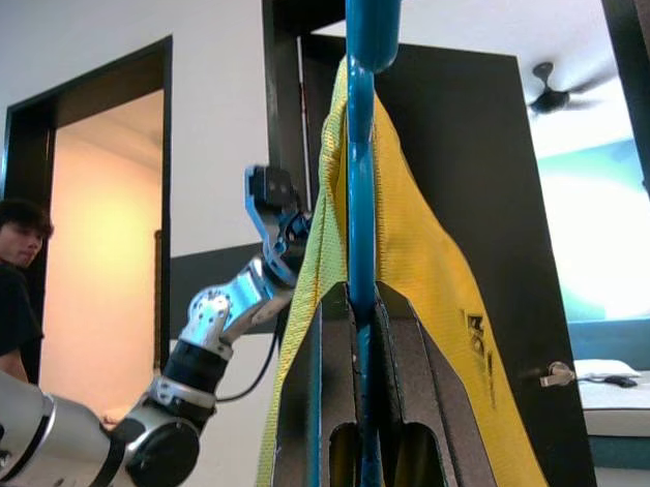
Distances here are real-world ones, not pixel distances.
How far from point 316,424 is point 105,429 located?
351 millimetres

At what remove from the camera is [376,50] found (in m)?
0.082

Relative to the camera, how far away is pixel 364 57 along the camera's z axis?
0.272ft

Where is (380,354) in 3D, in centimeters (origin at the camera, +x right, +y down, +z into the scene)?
(1.1, 2.2, 8.1)

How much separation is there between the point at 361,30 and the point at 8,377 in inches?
13.70

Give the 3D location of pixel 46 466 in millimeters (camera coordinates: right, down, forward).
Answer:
(-198, 159, 295)

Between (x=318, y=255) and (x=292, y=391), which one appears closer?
(x=292, y=391)

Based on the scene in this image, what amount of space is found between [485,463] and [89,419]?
359 mm

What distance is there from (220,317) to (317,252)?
295mm

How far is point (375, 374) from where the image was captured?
0.083 metres

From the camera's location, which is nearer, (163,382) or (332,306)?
(332,306)

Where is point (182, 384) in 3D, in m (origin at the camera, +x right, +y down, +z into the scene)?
(-0.130, 0.128, 0.380)

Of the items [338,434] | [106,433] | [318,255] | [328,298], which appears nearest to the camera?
[338,434]

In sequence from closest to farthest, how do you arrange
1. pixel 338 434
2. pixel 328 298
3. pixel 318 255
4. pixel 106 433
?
pixel 338 434
pixel 328 298
pixel 318 255
pixel 106 433

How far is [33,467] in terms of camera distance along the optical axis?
0.952 feet

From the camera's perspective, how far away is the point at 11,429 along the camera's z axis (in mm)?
279

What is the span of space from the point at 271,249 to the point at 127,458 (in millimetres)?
210

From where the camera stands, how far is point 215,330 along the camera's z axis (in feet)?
1.297

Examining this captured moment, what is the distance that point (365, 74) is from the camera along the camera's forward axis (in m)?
0.085

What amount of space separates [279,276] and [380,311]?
1.031ft

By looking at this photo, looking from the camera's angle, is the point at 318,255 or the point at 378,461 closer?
the point at 378,461

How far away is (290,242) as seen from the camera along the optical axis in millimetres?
392

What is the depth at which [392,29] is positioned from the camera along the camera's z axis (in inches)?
3.16
